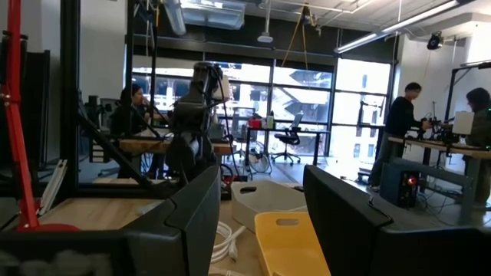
Can you tell how far the orange bin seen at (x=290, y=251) is from the camera in inches? No need to be exact.
19 inches.
Compute the lateral displacement of the orange bin from the center of the fingertips. Measure in inches. No need to be exact.
Right 3 inches.
